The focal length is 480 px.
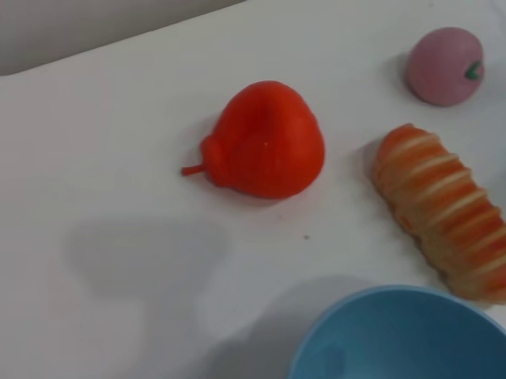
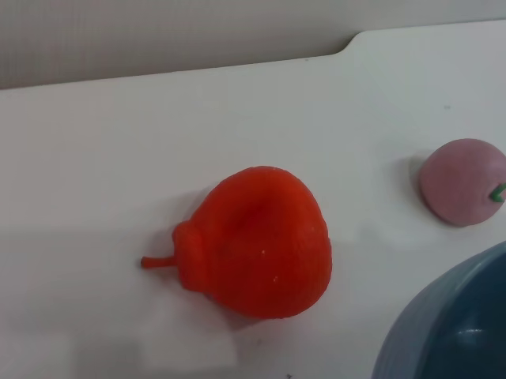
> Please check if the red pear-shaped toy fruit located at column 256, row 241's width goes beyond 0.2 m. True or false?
False.
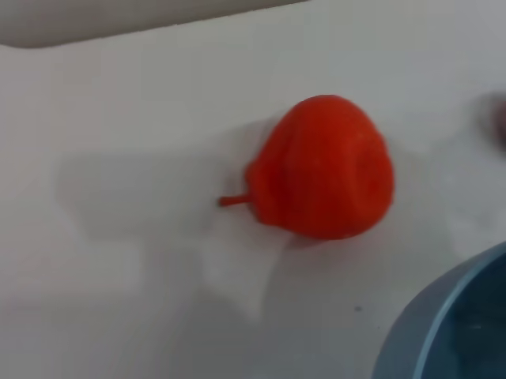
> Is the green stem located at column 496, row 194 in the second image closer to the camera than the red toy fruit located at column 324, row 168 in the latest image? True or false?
False.
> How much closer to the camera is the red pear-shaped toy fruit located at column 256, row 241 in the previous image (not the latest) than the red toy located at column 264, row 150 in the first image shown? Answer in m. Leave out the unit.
0.076
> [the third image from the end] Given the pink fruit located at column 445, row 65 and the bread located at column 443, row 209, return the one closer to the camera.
bread
